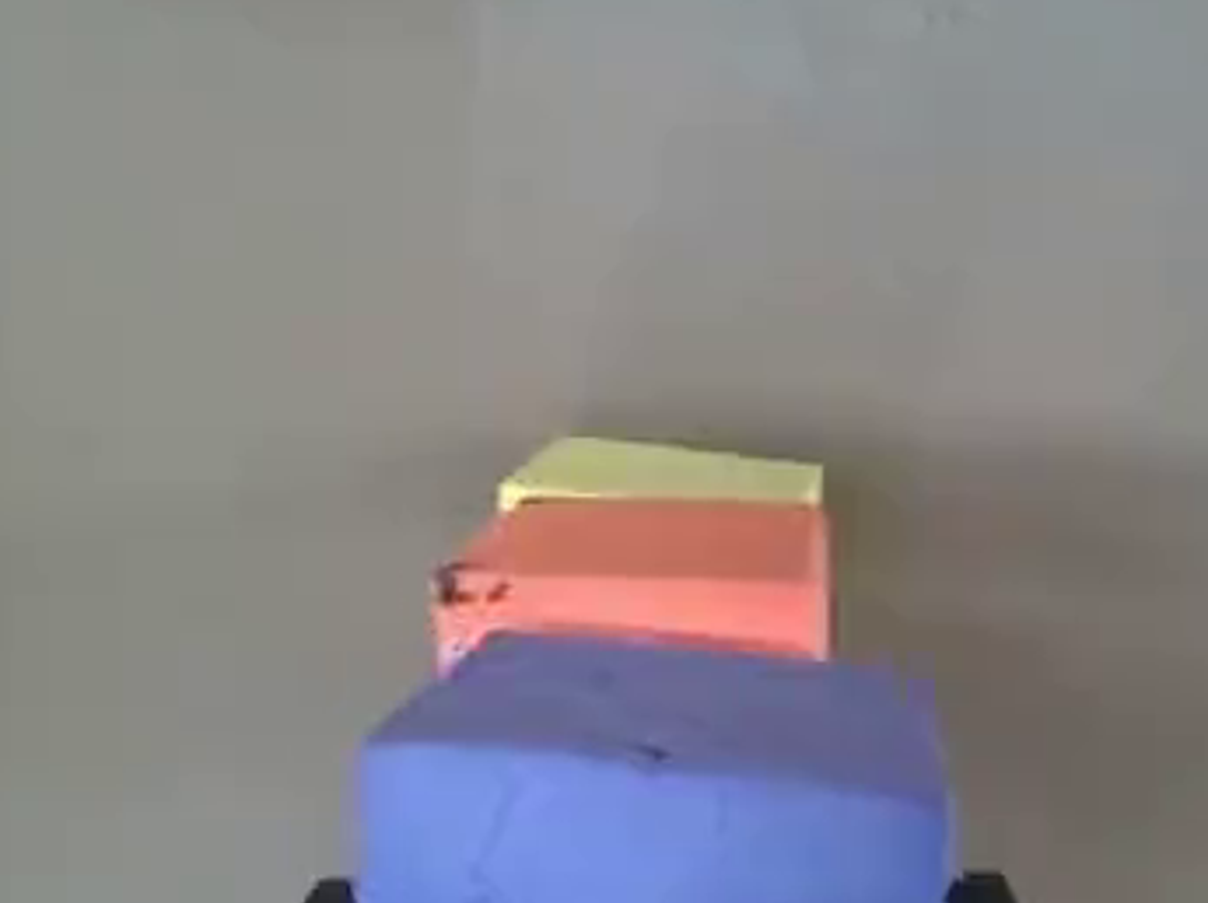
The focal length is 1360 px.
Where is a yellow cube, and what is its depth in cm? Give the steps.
Pixel: (579, 467)
Opposite edges: (512, 474), (820, 470)
Size in pixels = sqrt((820 - 512)^2 + (474 - 470)^2) = 308 px
Actual size: about 7.0 cm
Depth = focal length * actual size / size in pixels = 1360 * 7.0 / 308 = 30.9 cm
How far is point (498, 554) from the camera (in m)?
0.22
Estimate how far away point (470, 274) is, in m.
0.32
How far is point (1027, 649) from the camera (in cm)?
32.3
